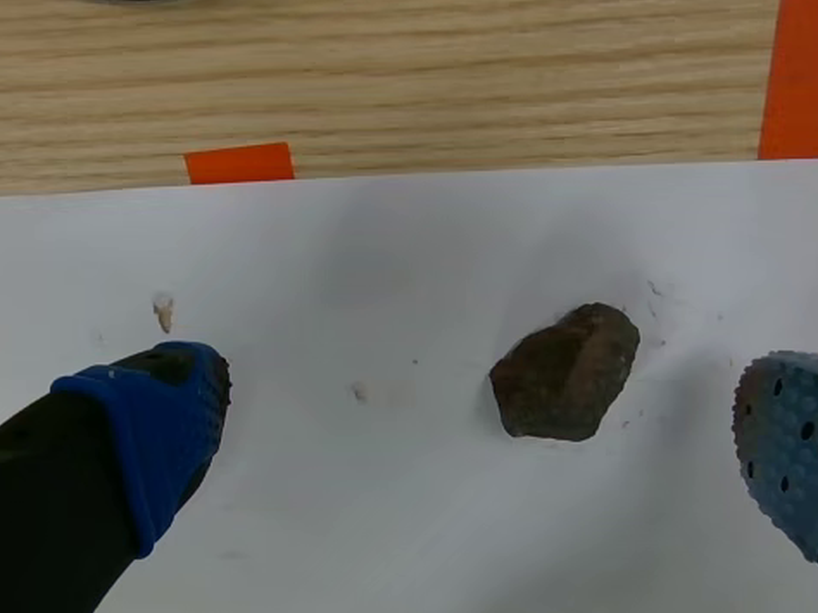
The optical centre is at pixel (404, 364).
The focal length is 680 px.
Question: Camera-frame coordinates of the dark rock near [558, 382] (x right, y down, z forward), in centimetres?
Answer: [2.9, 0.3, 12.8]

